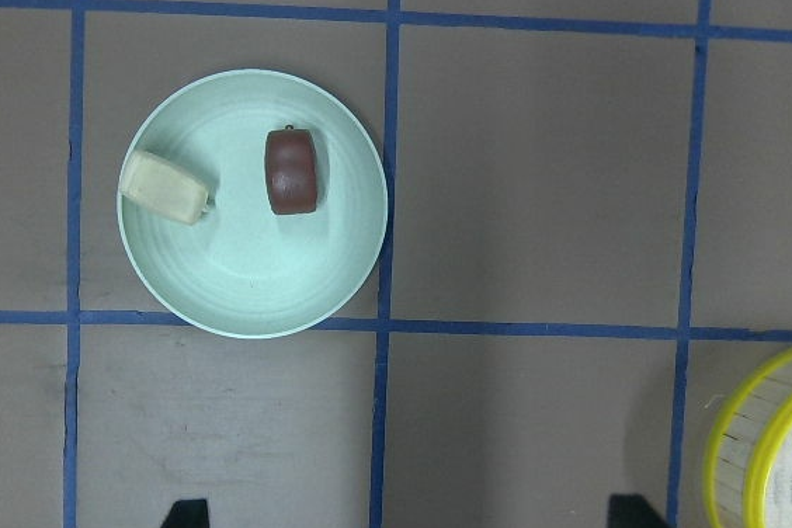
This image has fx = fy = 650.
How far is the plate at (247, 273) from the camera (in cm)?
48.9
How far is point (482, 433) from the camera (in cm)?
52.3
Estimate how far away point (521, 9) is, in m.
0.51
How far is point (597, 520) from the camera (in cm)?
52.8
